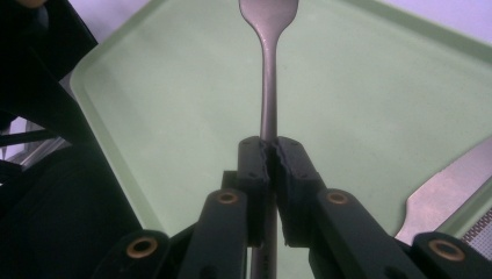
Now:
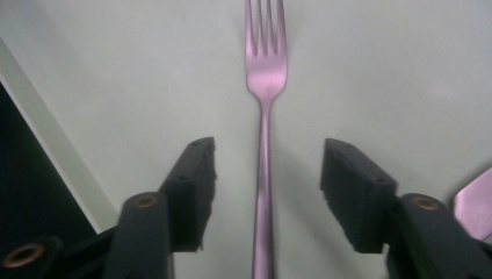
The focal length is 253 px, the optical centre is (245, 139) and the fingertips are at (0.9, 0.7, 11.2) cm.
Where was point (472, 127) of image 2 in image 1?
[416, 149]
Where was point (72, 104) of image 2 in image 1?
[137, 149]
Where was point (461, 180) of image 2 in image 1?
[411, 189]
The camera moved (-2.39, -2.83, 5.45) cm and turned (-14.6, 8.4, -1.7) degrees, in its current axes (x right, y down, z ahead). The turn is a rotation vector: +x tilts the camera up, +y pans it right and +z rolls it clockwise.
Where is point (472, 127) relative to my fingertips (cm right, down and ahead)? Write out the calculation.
Same point in image 1: (416, 149)
Lens distortion: small
Corrected for the turn = (416, 149) rotated by (14.6, -8.4, 1.7) degrees = (370, 90)
Disparity in x = 370 − 472 = -102 px
Pixels from centre = 370 − 245 = 125 px
Depth = (focal length × move right − pixels from centre × move ahead) / disparity = (253 × (-2.39) − 125 × 5.45) / (-102) = (-604.67 − 681.25) / (-102) = -1285.92 / (-102) = 12.6 cm
Right of the camera = (x − centre x) × depth / focal length = (472 − 245) × 12.6 / 253 = 11.3 cm
Down from the camera = (y − centre y) × depth / focal length = (127 − 139) × 12.6 / 253 = -0.6 cm
From the fingertips = (right, down, depth) − fingertips = (11.3, -0.6, 12.6) − (0.9, 0.7, 11.2) = (10.4, -1.3, 1.4) cm
Would closing now pinch that exact spot? no
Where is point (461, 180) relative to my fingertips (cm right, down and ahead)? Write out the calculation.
Same point in image 1: (411, 189)
Lens distortion: small
Corrected for the turn = (411, 189) rotated by (14.6, -8.4, 1.7) degrees = (359, 126)
Disparity in x = 359 − 461 = -102 px
Pixels from centre = 359 − 245 = 114 px
Depth = (focal length × move right − pixels from centre × move ahead) / disparity = (253 × (-2.39) − 114 × 5.45) / (-102) = (-604.67 − 621.3) / (-102) = -1225.97 / (-102) = 12.0 cm
Right of the camera = (x − centre x) × depth / focal length = (461 − 245) × 12.0 / 253 = 10.2 cm
Down from the camera = (y − centre y) × depth / focal length = (180 − 139) × 12.0 / 253 = 1.9 cm
From the fingertips = (right, down, depth) − fingertips = (10.2, 1.9, 12.0) − (0.9, 0.7, 11.2) = (9.3, 1.2, 0.8) cm
Would closing now pinch that exact spot? no
